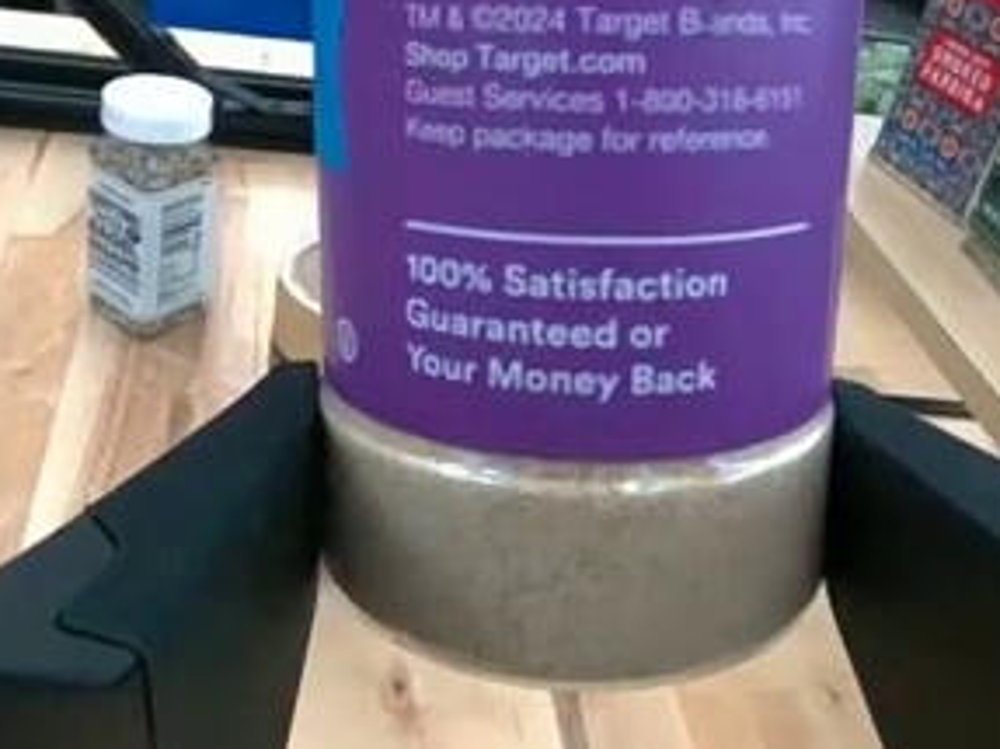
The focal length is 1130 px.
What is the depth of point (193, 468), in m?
0.083
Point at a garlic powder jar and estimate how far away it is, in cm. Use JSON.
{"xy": [576, 50], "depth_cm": 8.0}
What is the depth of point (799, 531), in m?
0.094
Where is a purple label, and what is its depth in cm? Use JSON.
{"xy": [569, 193], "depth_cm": 8.2}
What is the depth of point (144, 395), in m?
0.473
